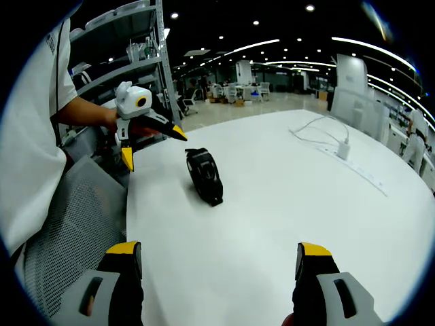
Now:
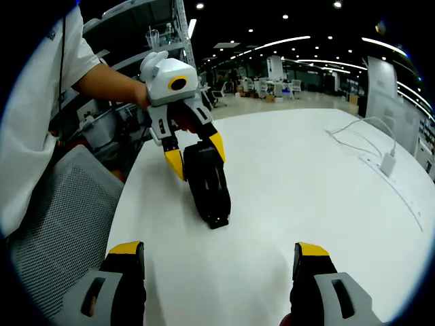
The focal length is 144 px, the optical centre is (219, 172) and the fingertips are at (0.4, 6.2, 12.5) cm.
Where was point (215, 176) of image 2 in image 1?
[212, 169]
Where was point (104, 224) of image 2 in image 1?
[113, 224]
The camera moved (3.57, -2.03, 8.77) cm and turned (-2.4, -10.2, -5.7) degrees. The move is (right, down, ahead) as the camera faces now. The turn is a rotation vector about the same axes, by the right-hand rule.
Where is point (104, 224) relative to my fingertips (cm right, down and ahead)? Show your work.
Match in image 1: (113, 224)
Lens distortion: too large to triangulate
Depth by eye: about 20.6 cm
Right of the camera: about -23.1 cm
Down from the camera: about 10.5 cm
Offset = (right, down, depth) - fingertips = (-23.1, 10.5, 20.6) - (0.4, 6.2, 12.5) = (-23.5, 4.3, 8.1) cm
Between the fingers? no
